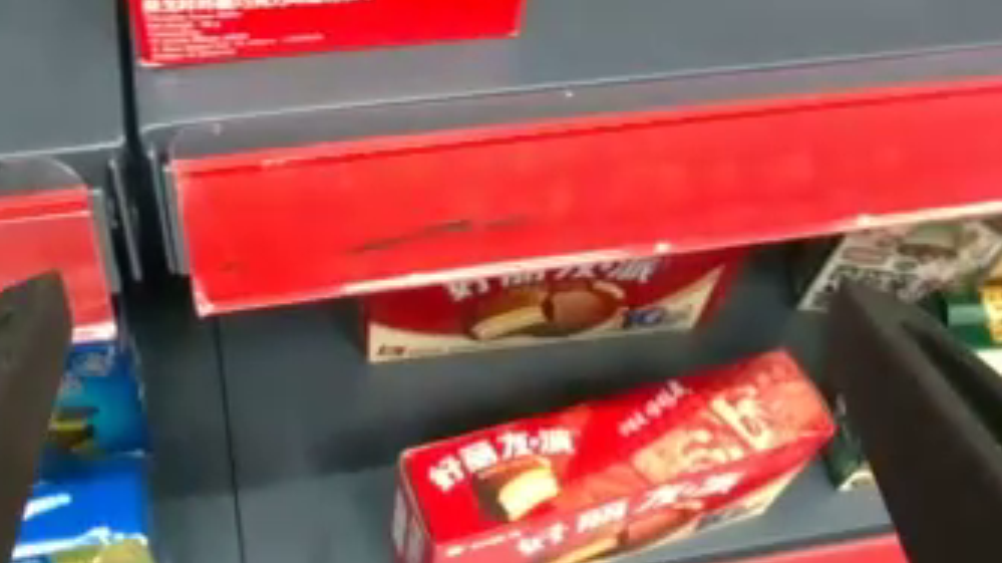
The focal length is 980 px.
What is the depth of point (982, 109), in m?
0.24
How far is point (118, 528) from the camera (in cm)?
43.8
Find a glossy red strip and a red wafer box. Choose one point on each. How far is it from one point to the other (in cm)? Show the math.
Glossy red strip: pixel (485, 200), depth: about 23.3 cm
Red wafer box: pixel (540, 495), depth: about 47.7 cm
Offset across the image: about 12.1 cm
Depth offset = 47.7 - 23.3 = 24.4 cm
Straight-line distance = sqrt(offset across the image^2 + depth offset^2) = sqrt(12.1^2 + 24.4^2) = 27.2 cm
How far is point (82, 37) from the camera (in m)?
0.24
